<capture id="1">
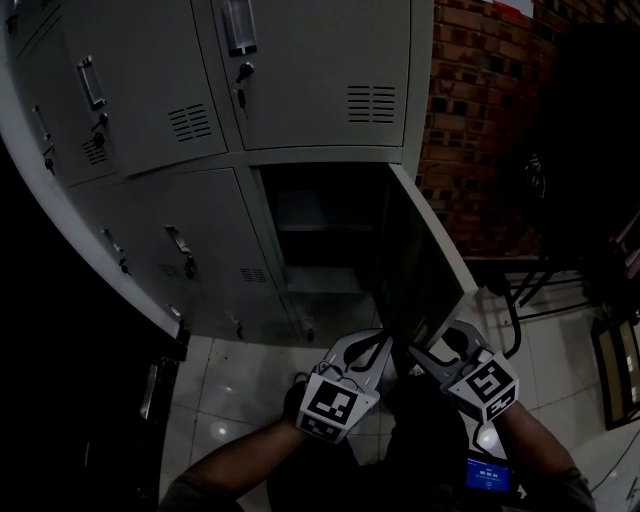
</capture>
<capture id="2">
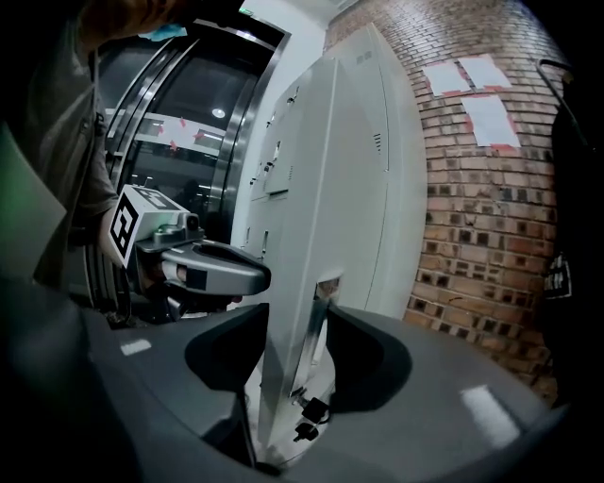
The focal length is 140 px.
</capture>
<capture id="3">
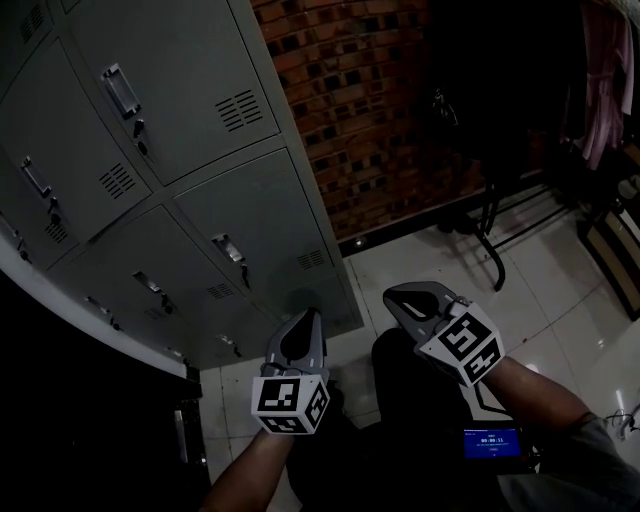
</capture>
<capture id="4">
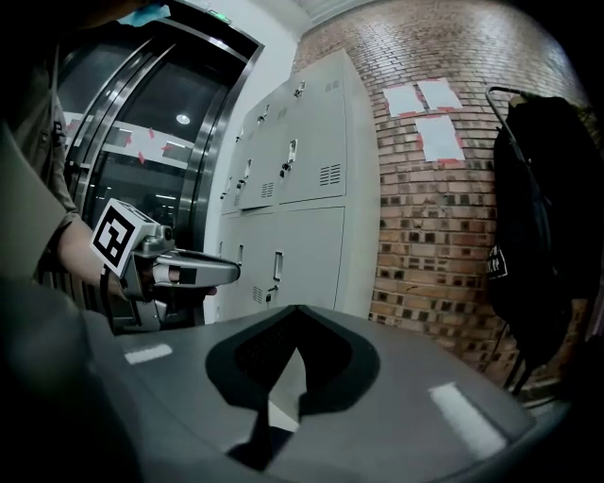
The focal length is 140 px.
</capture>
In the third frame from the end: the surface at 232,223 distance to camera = 94cm
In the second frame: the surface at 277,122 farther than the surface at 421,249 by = 27cm
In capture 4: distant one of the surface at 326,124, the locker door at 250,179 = the locker door at 250,179
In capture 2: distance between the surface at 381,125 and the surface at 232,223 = 97cm
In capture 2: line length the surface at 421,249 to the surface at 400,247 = 37cm
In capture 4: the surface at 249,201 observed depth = 66cm
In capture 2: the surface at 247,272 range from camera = 12cm
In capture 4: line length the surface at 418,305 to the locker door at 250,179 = 103cm
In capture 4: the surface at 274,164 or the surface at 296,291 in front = the surface at 296,291
